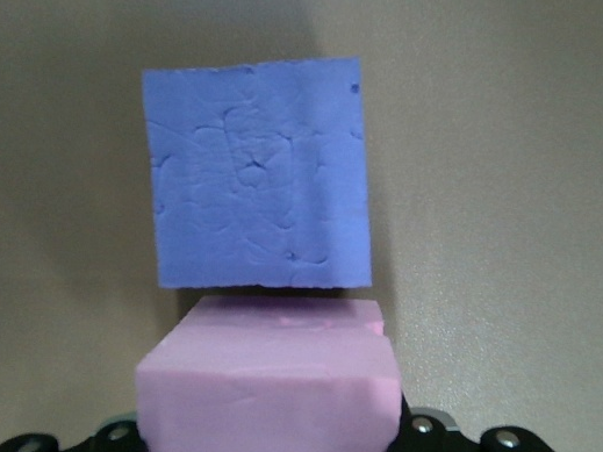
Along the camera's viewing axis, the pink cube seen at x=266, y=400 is 4 inches out.
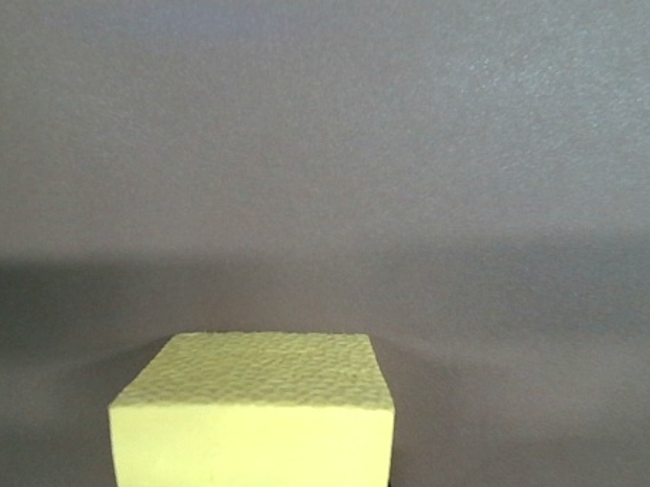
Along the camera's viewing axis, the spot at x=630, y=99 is 6 inches out.
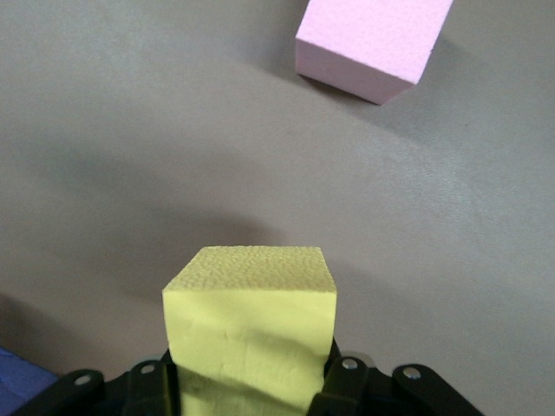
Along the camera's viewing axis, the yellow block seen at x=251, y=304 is 4 inches out.
